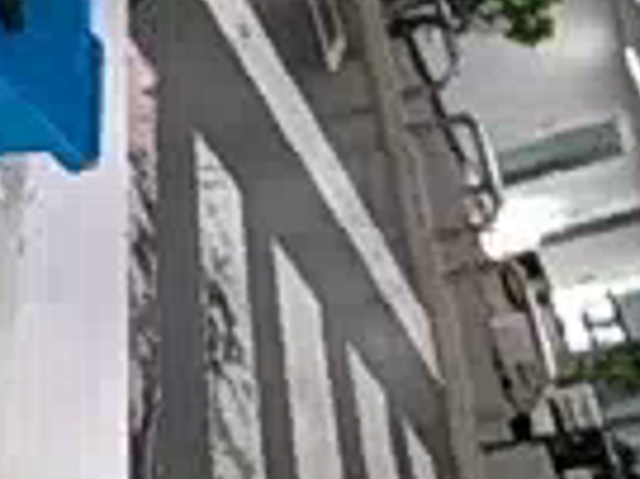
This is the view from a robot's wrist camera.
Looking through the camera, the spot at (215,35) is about 13 ft away.
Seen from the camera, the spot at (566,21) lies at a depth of 28 ft.
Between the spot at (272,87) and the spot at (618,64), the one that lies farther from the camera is the spot at (618,64).
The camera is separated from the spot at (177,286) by 10 ft.
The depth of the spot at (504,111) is 30 ft.
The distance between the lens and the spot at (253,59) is 15 ft.
